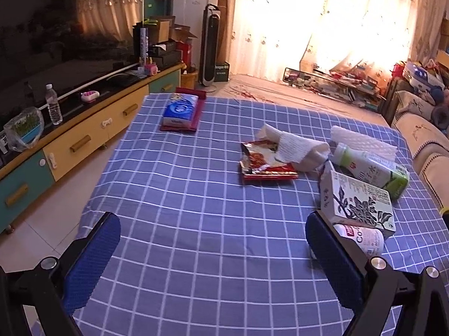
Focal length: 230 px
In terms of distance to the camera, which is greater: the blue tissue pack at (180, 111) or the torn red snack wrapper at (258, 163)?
the blue tissue pack
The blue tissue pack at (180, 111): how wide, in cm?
around 5.6 centimetres
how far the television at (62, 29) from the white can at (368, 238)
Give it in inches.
around 65.3 inches
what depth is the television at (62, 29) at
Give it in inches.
around 42.0 inches
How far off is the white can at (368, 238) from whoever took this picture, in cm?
around 19.5 centimetres
